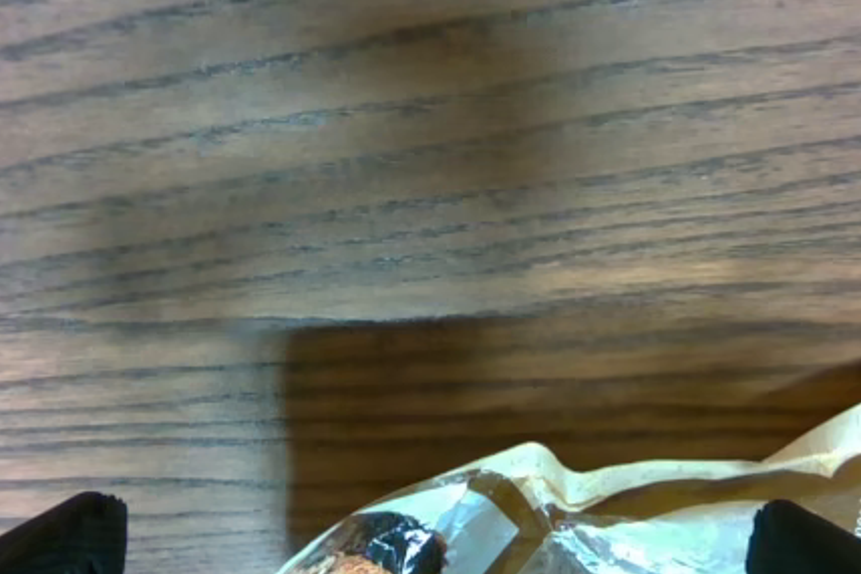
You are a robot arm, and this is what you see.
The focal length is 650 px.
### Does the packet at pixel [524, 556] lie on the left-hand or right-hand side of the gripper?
right

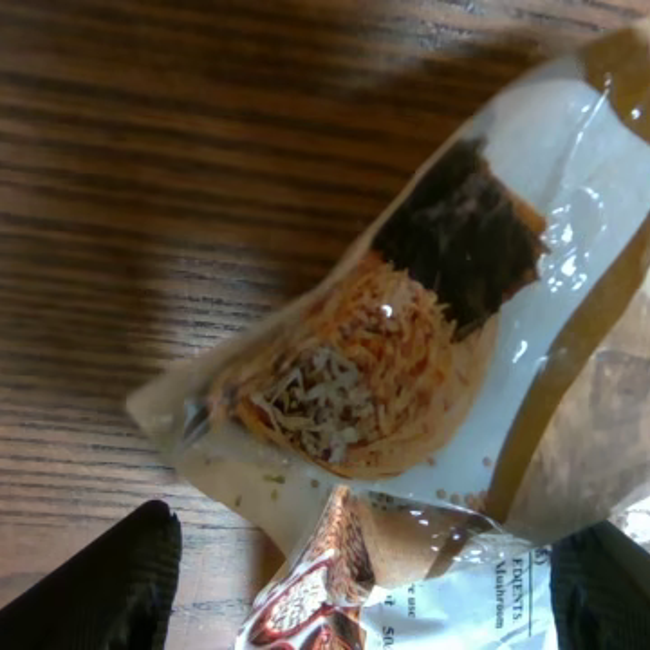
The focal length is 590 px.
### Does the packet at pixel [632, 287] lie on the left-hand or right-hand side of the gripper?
right

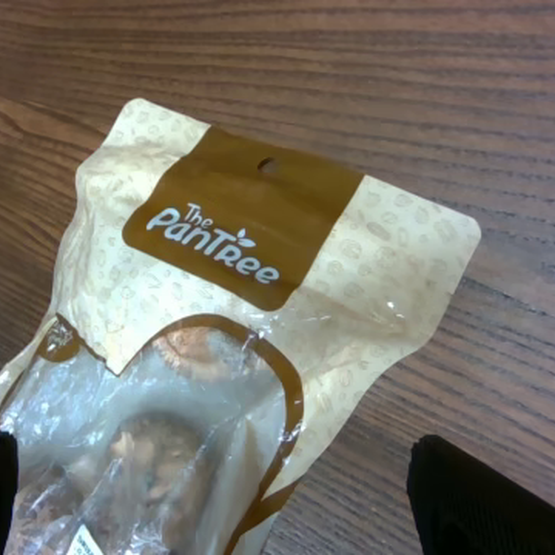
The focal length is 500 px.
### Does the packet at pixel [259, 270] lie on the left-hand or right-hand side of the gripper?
right

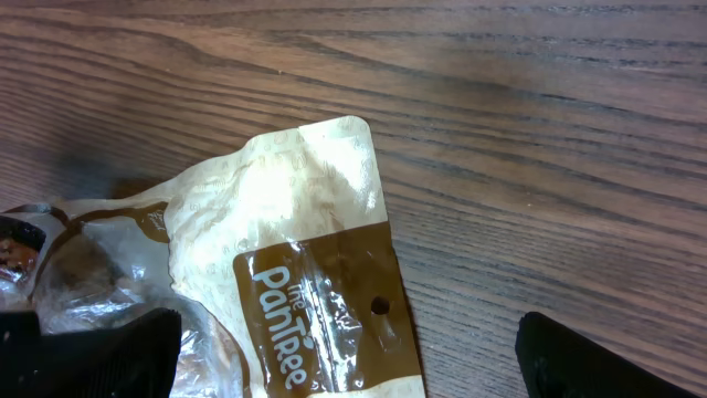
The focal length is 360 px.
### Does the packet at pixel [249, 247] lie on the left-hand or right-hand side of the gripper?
left

